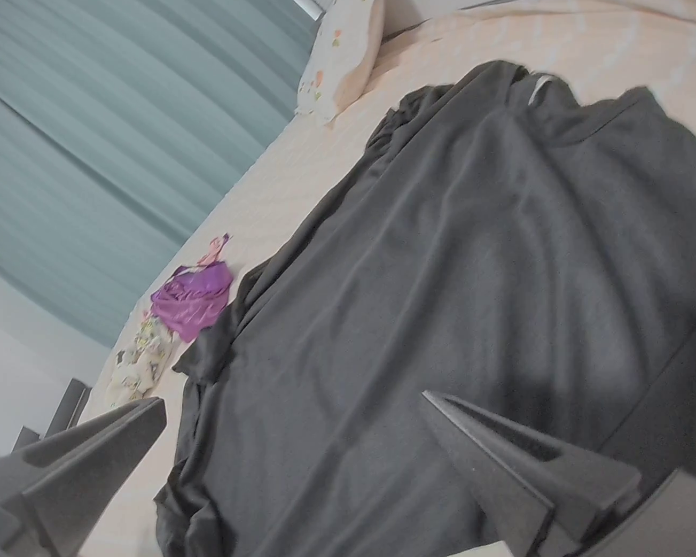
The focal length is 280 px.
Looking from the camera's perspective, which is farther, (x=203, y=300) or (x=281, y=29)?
(x=281, y=29)

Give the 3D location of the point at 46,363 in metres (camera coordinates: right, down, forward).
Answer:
(-2.693, 0.863, 1.538)

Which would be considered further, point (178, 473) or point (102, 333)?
point (102, 333)

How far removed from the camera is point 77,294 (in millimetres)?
1690

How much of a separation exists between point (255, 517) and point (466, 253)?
0.776 ft

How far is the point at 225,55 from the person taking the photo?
3.653 ft

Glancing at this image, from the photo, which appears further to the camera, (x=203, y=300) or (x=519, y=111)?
(x=203, y=300)

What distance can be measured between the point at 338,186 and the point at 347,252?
116mm

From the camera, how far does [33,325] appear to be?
1.528 metres

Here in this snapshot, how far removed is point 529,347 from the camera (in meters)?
0.128

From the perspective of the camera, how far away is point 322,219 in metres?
0.348

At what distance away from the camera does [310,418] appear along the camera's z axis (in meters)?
0.193

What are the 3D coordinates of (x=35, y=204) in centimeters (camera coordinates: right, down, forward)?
(-225.9, -52.8, 116.4)

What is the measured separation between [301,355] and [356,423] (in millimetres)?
91

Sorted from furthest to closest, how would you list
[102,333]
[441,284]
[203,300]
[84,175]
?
[102,333] → [84,175] → [203,300] → [441,284]

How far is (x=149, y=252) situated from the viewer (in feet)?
5.452

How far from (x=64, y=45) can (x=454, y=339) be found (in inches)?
86.57

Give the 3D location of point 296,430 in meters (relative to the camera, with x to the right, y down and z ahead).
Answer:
(-0.035, 0.116, 0.195)

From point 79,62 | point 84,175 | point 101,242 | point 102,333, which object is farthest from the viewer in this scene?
point 102,333

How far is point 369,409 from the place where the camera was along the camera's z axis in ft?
0.544

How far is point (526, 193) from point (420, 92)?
0.291 meters

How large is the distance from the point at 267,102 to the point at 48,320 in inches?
112.49

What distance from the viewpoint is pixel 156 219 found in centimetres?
154.2
